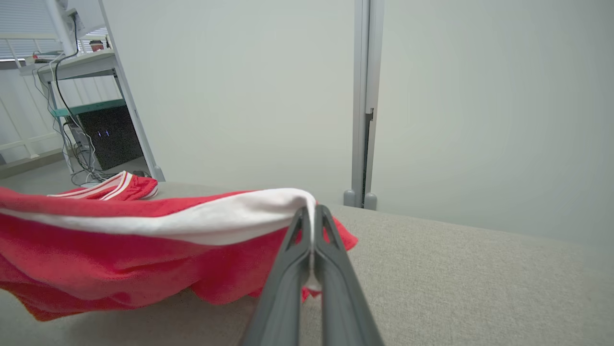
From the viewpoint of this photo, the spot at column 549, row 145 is 534 millimeters away.
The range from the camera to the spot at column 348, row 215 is 437 millimeters.
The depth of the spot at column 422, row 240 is 358 millimeters.
